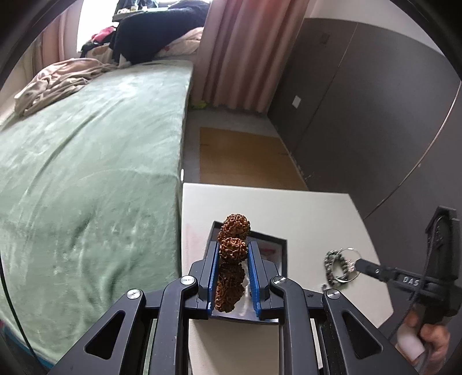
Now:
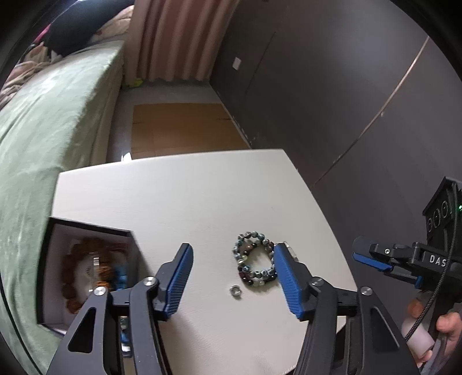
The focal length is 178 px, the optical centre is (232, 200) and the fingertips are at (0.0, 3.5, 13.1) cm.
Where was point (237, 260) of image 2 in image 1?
[326, 267]
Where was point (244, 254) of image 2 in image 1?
[330, 265]
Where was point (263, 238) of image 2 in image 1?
[341, 255]
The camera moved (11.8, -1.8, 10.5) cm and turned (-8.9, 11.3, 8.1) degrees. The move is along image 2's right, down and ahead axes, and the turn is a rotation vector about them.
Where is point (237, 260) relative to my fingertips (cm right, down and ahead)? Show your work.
In image 1: (326, 267)
Lens distortion: too large to triangulate
Depth ≈ 21.1 cm
Right of the camera ≈ 0.6 cm
Down from the camera ≈ 7.3 cm
From the fingertips = (right, down, depth) − fingertips = (0.6, 7.3, 21.1) − (0.0, 3.5, 13.1) = (0.6, 3.8, 8.0) cm
Between the fingers? no
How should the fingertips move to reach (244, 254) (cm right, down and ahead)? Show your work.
In image 1: (330, 265)
Lens distortion: too large to triangulate
Depth ≈ 21.8 cm
Right of the camera ≈ 1.5 cm
Down from the camera ≈ 6.9 cm
From the fingertips = (right, down, depth) − fingertips = (1.5, 6.9, 21.8) − (0.0, 3.5, 13.1) = (1.5, 3.4, 8.7) cm
Between the fingers? no
